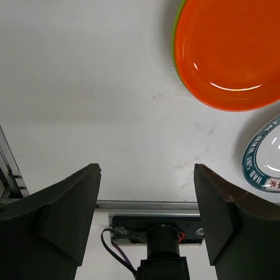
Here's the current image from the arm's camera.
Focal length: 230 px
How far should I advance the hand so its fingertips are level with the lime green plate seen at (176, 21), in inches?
5.1 in
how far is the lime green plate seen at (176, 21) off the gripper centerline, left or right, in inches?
1.0 in right
